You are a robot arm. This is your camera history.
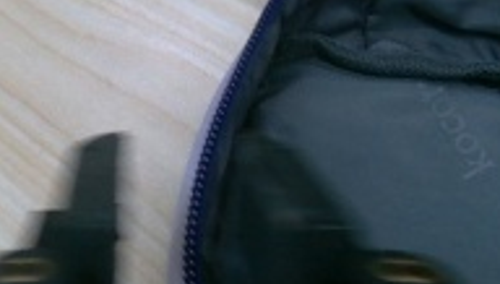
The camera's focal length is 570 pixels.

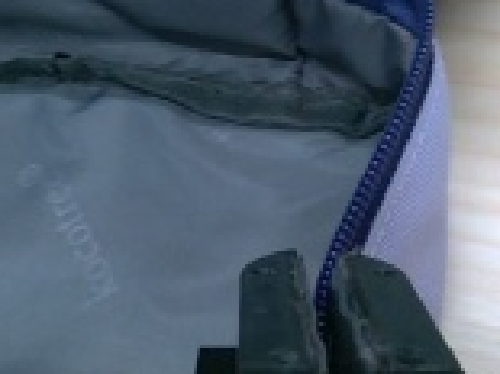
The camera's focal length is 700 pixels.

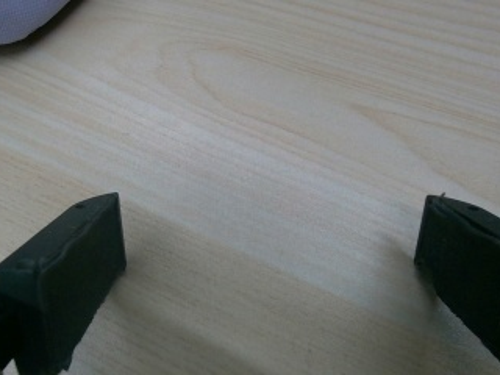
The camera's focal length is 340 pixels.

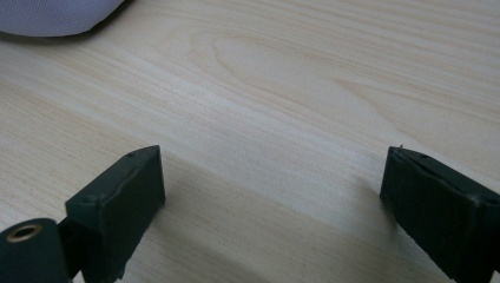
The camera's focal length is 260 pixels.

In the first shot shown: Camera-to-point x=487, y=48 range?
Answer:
About 167 mm.
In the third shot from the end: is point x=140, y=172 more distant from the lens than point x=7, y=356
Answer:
Yes.
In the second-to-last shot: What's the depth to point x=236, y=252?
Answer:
About 103 mm.
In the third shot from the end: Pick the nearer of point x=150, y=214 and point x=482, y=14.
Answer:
Point x=150, y=214.
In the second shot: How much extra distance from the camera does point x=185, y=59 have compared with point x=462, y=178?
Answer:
About 26 mm.
